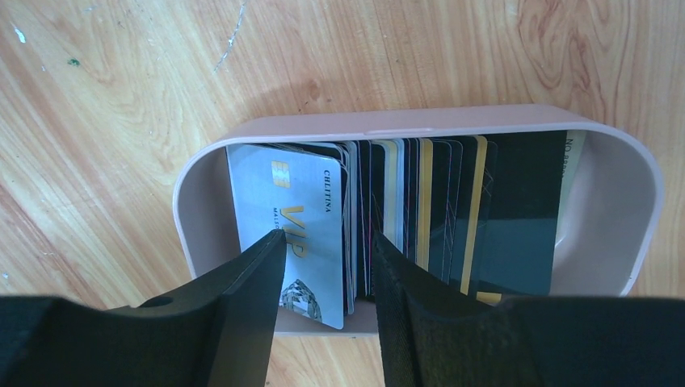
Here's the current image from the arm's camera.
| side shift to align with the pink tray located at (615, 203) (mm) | right: 121 |
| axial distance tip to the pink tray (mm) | 8 |
